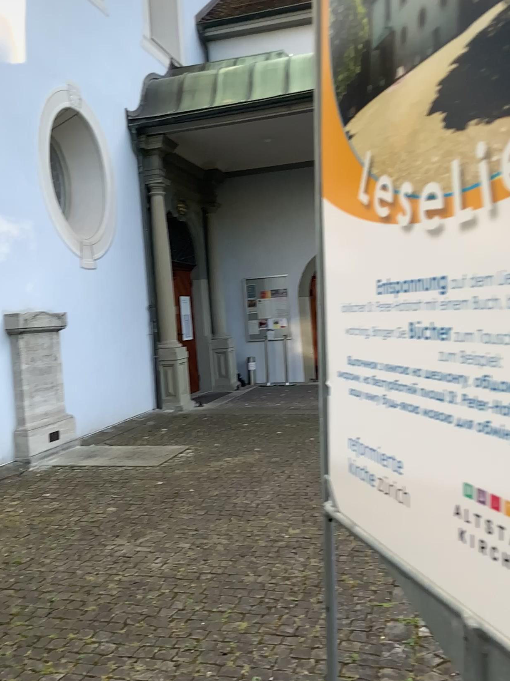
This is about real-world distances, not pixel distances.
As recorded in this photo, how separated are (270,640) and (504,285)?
2459 millimetres

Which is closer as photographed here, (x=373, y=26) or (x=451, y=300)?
(x=451, y=300)

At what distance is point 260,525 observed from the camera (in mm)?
4429

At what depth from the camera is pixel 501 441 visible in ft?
2.39

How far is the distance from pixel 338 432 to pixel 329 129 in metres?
0.50

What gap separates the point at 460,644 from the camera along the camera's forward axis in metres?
0.79

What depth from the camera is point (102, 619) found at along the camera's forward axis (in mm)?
3105

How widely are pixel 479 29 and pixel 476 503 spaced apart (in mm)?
519

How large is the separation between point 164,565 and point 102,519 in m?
1.21

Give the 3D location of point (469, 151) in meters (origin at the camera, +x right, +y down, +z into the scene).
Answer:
(0.25, -0.22, 0.76)

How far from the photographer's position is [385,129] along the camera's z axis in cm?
89

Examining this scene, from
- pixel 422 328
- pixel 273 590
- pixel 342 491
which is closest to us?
pixel 422 328

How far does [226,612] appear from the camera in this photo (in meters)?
3.09

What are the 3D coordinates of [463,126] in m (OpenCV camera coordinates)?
(0.23, -0.24, 0.73)

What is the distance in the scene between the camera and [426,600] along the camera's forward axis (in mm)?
836

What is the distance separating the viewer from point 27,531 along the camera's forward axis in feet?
15.2

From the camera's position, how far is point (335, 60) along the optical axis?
103cm

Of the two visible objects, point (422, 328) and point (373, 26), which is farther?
point (373, 26)

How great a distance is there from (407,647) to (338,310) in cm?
212

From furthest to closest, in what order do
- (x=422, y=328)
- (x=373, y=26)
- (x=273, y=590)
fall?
(x=273, y=590) → (x=373, y=26) → (x=422, y=328)

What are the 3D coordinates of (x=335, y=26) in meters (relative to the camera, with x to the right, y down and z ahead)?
(0.13, -0.50, 1.04)

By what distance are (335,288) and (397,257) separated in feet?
0.59
